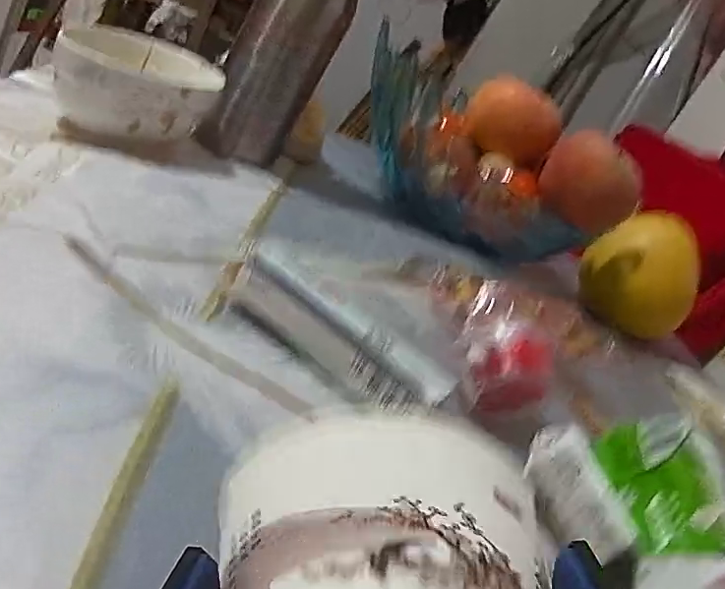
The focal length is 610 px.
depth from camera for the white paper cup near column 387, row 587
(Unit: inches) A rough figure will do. That's 3 in.
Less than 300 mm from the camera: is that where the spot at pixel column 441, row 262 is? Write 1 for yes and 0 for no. 0
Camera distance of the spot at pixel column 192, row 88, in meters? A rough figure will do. It's about 0.34 m away.
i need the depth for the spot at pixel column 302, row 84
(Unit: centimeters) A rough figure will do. The camera is 43 cm from the spot at pixel column 302, row 84.
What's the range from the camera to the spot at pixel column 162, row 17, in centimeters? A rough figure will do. About 173 cm from the camera.
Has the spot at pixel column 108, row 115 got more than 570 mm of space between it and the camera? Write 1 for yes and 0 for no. 0
